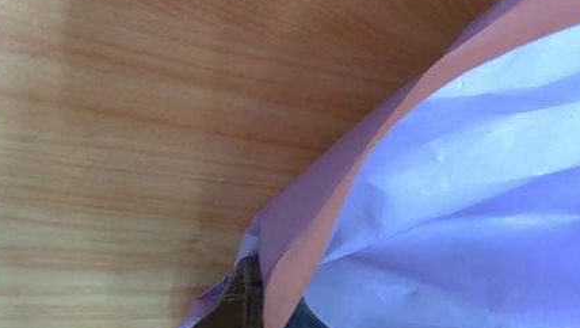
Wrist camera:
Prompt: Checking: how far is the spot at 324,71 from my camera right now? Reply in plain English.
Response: 14.4 centimeters, roughly.

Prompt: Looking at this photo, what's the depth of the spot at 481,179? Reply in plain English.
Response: Roughly 17.4 centimeters.

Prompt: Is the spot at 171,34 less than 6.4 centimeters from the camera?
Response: No.

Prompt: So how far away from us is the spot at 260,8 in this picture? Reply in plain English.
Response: Looks like 13.4 centimeters.

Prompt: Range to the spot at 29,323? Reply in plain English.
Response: Approximately 13.0 centimeters.

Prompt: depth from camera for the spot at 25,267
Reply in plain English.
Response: 12.6 centimeters, roughly.

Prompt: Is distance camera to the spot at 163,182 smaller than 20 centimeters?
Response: Yes.

